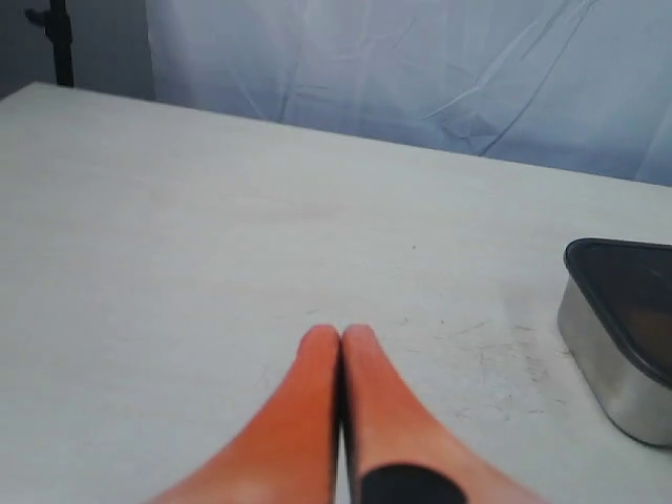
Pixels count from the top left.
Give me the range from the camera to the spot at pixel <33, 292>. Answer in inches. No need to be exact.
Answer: Close to 15 inches.
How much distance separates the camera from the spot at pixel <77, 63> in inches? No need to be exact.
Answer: 29 inches or so.
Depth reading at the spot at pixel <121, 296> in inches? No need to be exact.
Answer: 15 inches.
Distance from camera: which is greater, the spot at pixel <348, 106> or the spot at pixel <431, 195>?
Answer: The spot at pixel <348, 106>, I'd say.
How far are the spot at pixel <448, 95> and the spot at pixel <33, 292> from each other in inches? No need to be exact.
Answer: ~21 inches
